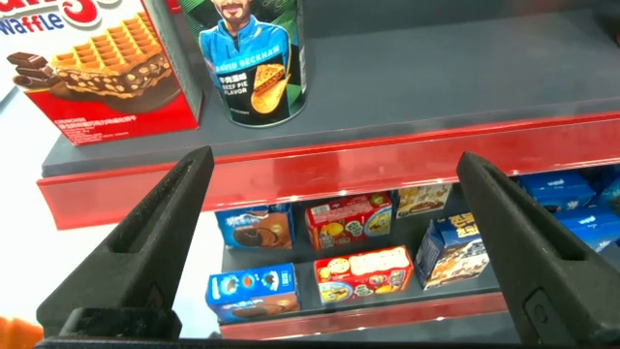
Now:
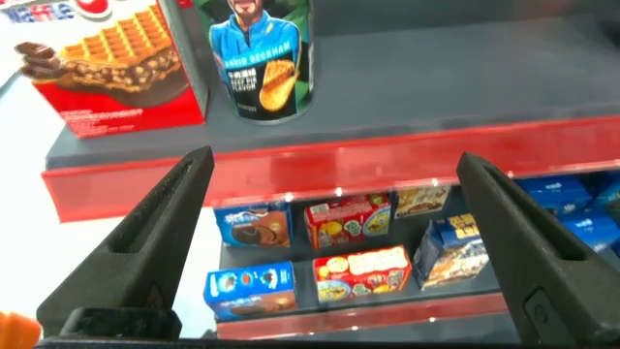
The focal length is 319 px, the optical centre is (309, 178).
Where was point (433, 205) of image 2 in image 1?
[435, 203]
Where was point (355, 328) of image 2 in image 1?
[361, 328]
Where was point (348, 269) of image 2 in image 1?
[349, 270]
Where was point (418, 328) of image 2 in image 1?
[426, 327]
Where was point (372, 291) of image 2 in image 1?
[374, 291]
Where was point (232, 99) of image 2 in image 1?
[225, 103]
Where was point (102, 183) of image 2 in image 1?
[97, 190]
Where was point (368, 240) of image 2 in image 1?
[370, 241]
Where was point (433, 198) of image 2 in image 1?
[434, 197]
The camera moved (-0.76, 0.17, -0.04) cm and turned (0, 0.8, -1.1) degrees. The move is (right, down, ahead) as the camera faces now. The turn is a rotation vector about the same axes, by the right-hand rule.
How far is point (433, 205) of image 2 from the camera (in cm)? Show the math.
Match in image 1: (435, 203)
Lens distortion: small
Without the rotation = (435, 203) rotated by (0, -0.8, 1.1) degrees = (429, 205)
Disparity in x = 429 - 433 = -4 px, too small to triangulate
Estimated depth ~ 61.9 cm
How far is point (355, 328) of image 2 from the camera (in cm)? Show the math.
Match in image 1: (361, 328)
Lens distortion: small
Without the rotation = (361, 328) rotated by (0, -0.8, 1.1) degrees = (354, 329)
Disparity in x = 354 - 355 = -1 px, too small to triangulate
Estimated depth ~ 54.1 cm
